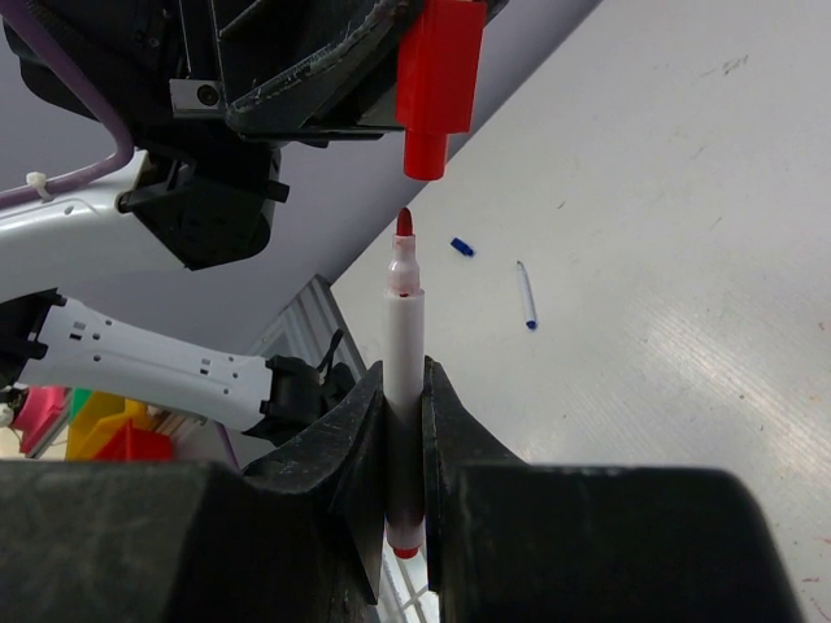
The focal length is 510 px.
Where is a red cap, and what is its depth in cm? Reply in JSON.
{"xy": [436, 78], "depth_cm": 9.5}
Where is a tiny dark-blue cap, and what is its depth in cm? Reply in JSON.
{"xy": [460, 247], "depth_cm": 63.5}
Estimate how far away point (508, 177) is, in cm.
65.2
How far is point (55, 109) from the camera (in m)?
0.541
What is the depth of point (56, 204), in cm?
28.2
